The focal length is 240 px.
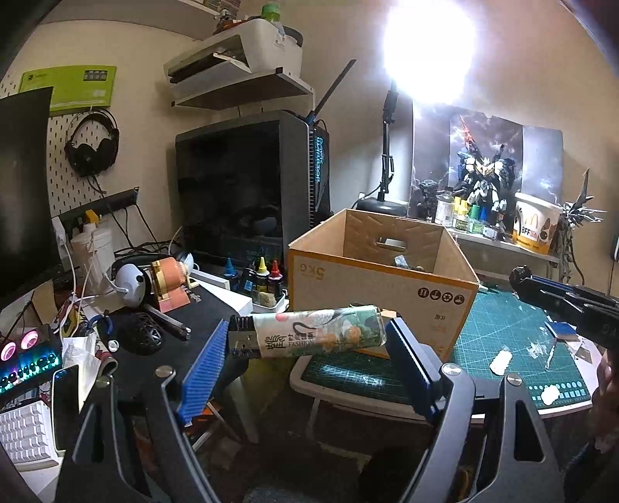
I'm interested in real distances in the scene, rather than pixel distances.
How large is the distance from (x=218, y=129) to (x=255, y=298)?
0.499 metres

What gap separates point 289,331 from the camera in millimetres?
110

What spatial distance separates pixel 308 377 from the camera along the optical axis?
307 millimetres

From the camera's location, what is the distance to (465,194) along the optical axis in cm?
57.1

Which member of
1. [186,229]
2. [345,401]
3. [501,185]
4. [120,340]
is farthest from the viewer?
[186,229]

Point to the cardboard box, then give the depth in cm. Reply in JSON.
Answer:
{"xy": [379, 283], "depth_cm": 29.9}

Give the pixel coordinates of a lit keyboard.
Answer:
(27,368)

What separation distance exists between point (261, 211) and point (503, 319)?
685mm

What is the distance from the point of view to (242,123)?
21.63 inches

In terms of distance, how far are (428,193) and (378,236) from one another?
0.183 metres

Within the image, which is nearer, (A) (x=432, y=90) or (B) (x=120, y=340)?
(B) (x=120, y=340)

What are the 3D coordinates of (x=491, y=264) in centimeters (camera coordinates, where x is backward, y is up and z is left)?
(-58.9, -1.4, -56.9)

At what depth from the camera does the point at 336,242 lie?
58.2cm

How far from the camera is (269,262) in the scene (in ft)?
2.252

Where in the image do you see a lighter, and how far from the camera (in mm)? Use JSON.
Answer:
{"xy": [313, 335], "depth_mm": 110}

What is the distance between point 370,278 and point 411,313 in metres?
0.077

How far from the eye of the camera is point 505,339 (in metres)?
0.350

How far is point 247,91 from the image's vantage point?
1.941ft

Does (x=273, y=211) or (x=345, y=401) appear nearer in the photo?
(x=345, y=401)

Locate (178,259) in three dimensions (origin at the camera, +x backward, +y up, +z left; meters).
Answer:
(-0.492, -0.001, 0.298)
